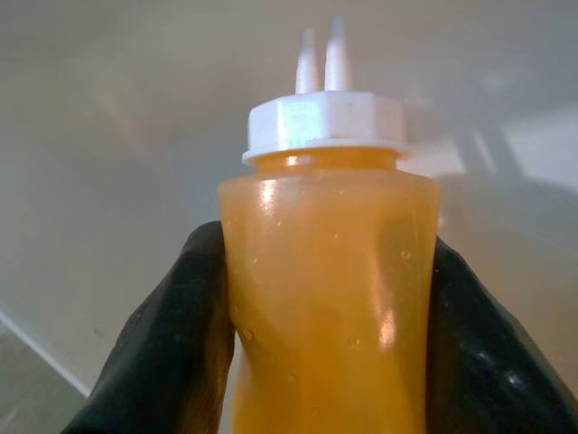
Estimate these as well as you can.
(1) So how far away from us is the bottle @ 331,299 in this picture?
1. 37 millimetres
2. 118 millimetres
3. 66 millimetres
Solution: 3.
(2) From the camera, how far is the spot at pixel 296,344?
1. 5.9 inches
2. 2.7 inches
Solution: 2.
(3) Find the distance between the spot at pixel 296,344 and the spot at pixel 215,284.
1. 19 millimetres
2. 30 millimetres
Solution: 1.
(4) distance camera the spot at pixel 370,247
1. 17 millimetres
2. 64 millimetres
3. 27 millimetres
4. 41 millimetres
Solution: 2.
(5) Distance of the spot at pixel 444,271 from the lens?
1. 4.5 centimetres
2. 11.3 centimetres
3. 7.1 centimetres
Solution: 3.
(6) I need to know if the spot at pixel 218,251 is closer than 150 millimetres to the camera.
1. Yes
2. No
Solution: 1.
